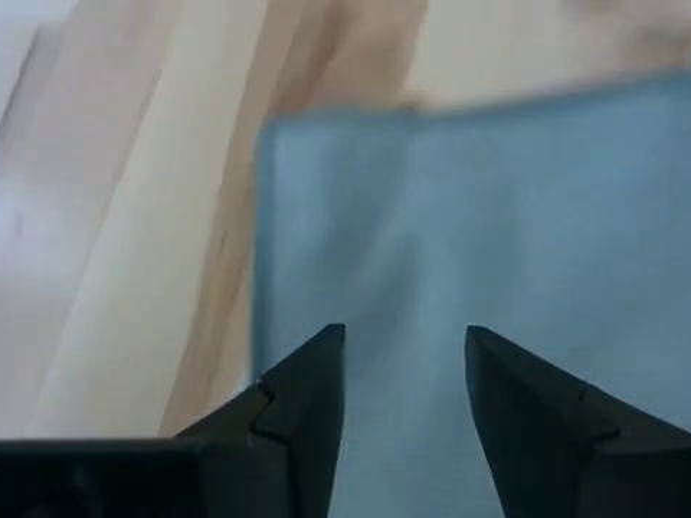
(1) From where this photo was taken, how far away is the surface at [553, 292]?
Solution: Approx. 13.9 cm
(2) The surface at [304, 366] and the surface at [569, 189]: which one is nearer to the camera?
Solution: The surface at [304, 366]
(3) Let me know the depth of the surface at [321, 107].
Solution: Approx. 16.3 cm
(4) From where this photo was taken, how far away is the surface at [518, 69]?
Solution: Approx. 15.4 cm
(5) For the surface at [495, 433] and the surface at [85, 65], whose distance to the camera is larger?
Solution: The surface at [85, 65]
